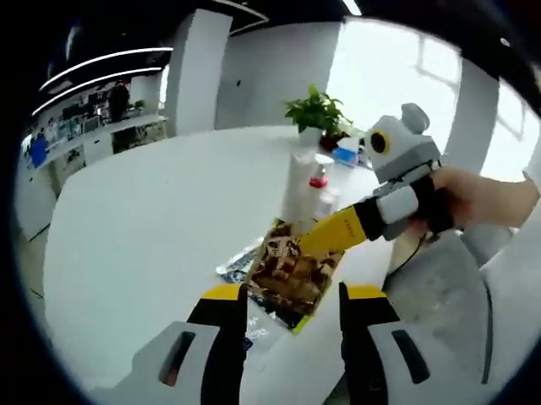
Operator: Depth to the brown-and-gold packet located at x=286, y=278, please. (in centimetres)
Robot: about 12.0 cm
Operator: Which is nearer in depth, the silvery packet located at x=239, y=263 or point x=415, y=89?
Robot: the silvery packet located at x=239, y=263
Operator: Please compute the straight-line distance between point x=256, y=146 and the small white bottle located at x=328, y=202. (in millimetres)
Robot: about 711 mm
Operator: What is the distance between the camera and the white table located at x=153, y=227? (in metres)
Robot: about 0.296 m
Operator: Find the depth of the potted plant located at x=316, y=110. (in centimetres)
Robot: about 92.2 cm
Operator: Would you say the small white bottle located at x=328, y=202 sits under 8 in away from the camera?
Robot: no
